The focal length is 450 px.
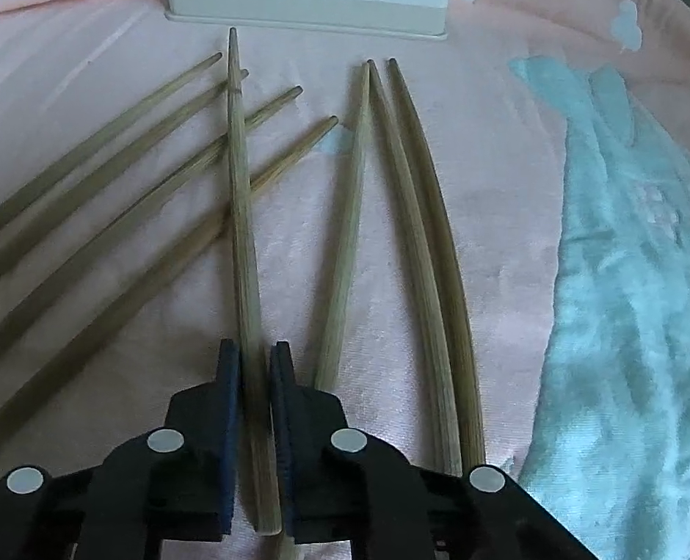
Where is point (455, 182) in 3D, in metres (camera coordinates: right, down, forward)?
(0.048, -0.040, 0.184)

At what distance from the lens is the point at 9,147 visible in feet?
0.562

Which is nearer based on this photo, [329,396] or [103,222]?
[329,396]

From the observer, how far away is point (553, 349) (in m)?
0.144

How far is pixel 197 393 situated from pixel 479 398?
8.2 cm

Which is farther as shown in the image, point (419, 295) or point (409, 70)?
point (409, 70)

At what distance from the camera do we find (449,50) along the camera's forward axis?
25.6 cm

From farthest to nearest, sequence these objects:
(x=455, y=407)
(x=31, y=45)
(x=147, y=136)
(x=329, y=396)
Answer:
(x=31, y=45)
(x=147, y=136)
(x=455, y=407)
(x=329, y=396)

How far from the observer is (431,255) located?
0.158 meters

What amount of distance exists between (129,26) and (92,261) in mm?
207

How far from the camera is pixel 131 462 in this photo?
0.069 m

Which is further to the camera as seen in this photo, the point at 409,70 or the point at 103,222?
the point at 409,70

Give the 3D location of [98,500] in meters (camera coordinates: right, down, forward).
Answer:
(-0.038, 0.038, 0.060)

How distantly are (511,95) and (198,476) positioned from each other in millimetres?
246

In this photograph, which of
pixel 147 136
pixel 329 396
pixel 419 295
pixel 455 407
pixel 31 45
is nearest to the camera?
pixel 329 396

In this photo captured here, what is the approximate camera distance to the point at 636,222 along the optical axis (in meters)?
0.184

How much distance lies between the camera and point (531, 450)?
123mm

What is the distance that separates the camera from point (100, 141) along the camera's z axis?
0.178 meters

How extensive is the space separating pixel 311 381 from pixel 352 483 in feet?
0.171

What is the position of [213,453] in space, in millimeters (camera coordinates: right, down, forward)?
(-23, 33, 78)

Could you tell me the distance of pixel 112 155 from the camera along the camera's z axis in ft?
0.570

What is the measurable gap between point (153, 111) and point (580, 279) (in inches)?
8.07
